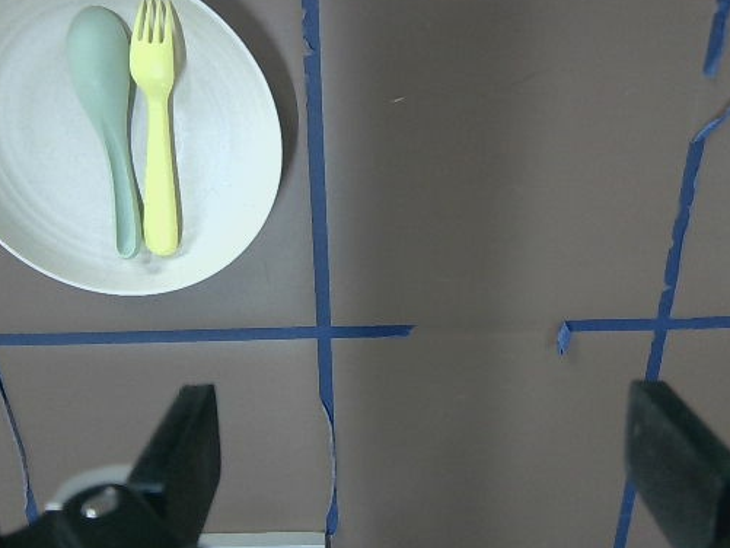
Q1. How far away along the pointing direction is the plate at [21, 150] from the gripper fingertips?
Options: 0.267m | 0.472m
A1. 0.267m

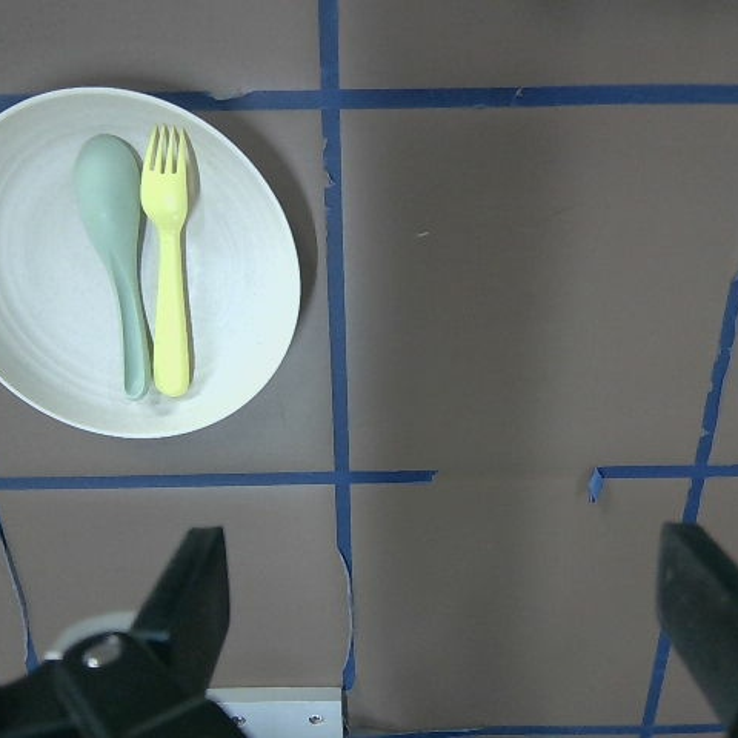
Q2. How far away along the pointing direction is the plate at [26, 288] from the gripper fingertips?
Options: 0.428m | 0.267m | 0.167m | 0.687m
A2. 0.267m

